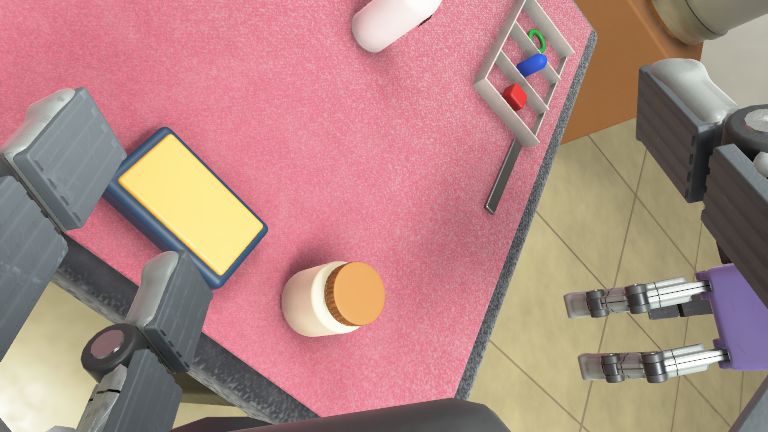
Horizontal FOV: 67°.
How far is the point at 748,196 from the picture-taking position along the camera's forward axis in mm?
102

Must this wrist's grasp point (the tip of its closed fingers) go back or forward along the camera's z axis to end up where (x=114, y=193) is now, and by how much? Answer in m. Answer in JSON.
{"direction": "forward", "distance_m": 0.374}

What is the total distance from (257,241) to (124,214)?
129 mm

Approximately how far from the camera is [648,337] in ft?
8.573

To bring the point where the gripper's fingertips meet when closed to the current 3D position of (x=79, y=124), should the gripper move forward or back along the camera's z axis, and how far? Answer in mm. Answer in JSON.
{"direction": "back", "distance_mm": 20}

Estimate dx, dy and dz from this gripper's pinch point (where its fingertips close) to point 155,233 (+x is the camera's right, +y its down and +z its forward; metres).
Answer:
(-0.214, 0.032, 0.391)

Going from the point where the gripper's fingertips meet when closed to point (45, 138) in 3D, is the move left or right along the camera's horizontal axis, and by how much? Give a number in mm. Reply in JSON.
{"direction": "left", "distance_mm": 71}

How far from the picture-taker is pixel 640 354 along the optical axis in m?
0.467

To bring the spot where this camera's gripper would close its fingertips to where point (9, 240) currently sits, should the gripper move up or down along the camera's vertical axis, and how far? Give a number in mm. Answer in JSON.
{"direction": "down", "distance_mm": 21}

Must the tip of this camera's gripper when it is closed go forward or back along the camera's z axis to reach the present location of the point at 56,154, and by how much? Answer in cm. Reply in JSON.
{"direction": "back", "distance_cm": 3.0}

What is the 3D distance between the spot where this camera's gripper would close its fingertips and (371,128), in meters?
0.638

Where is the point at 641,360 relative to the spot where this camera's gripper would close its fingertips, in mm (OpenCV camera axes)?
(204, 131, 308)

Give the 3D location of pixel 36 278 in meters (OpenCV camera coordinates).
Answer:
(-0.066, 0.012, 0.111)

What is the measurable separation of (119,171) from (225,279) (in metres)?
0.140

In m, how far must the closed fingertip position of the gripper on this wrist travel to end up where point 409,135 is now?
0.680

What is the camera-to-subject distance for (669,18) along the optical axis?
1901 mm

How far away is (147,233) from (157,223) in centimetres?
1.9

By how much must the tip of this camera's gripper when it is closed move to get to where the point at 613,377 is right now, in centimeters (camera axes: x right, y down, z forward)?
(18.7, 14.8, 32.3)

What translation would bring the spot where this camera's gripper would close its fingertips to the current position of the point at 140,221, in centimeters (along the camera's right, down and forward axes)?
(-22.7, 2.1, 38.7)

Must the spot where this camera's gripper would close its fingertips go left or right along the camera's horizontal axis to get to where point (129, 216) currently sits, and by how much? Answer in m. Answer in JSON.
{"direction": "left", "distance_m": 0.238}
